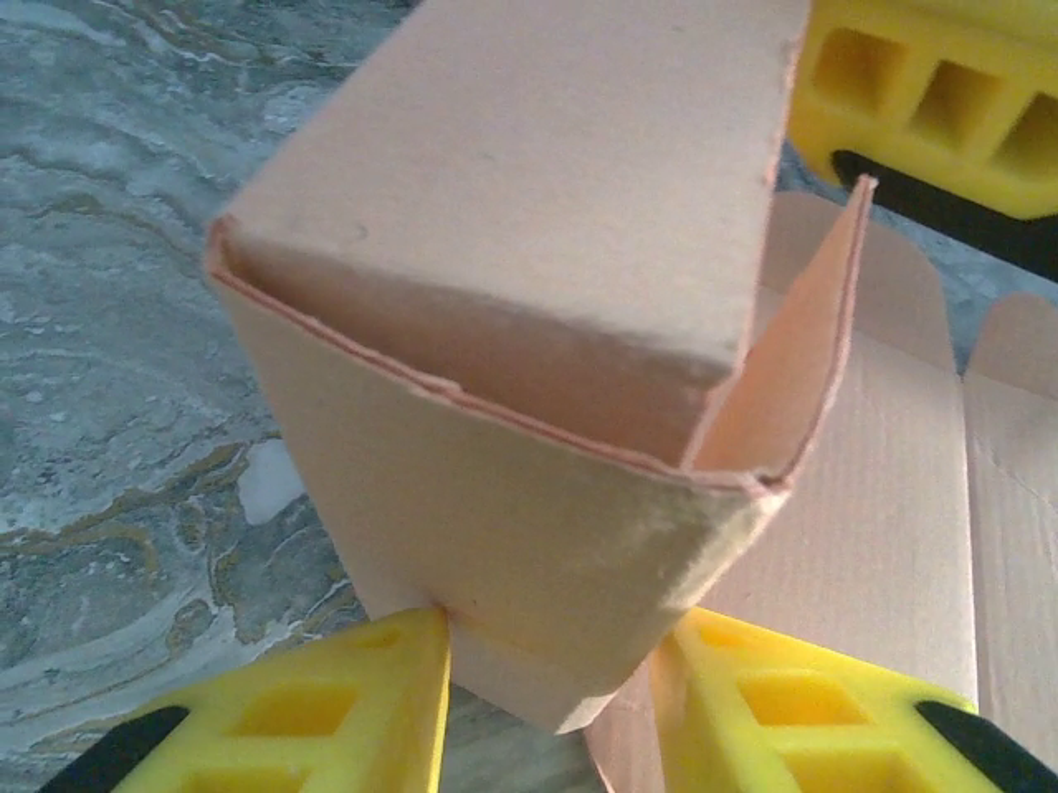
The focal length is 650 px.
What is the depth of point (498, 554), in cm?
6.5
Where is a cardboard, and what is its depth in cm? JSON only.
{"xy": [486, 273], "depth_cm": 4.5}
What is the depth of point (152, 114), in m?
0.18
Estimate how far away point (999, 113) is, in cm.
7.6
